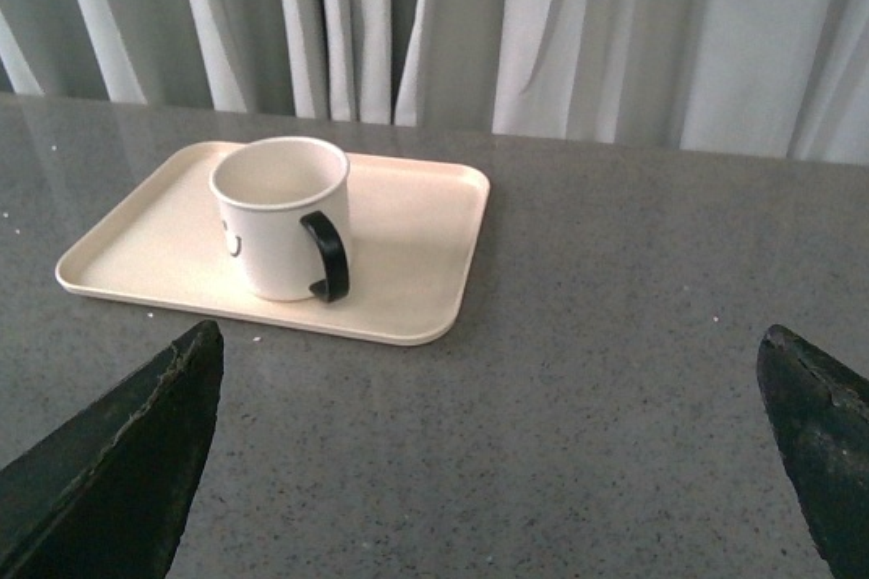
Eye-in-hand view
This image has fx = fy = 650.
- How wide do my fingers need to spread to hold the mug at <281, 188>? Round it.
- Approx. 8 cm.
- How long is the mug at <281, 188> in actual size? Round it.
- Approx. 12 cm.
